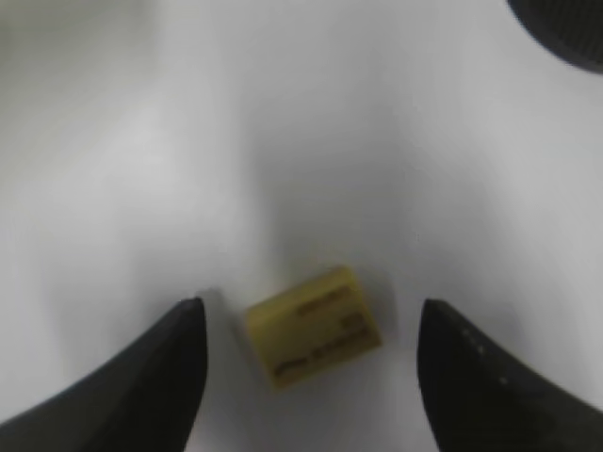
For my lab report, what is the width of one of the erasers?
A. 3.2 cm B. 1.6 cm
A. 3.2 cm

